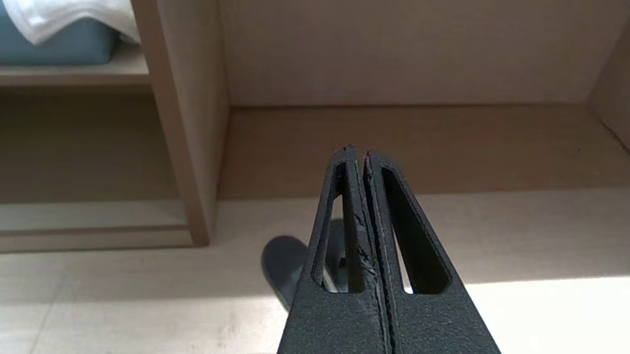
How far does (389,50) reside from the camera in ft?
3.942

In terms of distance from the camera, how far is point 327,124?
49.03 inches

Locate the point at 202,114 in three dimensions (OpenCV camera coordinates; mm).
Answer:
(-226, -126, 864)

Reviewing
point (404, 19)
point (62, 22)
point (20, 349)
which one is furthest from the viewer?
point (404, 19)

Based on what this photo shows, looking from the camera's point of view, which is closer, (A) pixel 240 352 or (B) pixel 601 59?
(A) pixel 240 352

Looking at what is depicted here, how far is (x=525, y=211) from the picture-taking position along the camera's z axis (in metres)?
1.022

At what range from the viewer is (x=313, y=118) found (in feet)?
4.149

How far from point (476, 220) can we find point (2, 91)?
1301mm

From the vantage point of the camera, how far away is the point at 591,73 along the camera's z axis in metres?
1.285

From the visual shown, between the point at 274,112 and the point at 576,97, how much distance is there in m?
0.972

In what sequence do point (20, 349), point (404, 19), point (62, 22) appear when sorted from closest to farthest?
point (62, 22), point (20, 349), point (404, 19)

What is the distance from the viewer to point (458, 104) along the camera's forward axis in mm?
1334

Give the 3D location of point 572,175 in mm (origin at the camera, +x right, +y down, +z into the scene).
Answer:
(693, -4, 1117)

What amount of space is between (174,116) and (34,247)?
0.480m

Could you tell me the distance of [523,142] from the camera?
1207 mm

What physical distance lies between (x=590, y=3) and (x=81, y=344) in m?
1.454

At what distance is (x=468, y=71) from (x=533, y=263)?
61.2 cm

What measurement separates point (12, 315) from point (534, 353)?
38.60 inches

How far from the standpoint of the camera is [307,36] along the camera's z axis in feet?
3.811

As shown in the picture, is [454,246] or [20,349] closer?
[20,349]

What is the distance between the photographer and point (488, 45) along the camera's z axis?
120.3cm

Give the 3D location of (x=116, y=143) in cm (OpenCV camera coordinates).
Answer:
(-48.4, -8.4, 105.5)

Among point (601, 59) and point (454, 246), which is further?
point (601, 59)
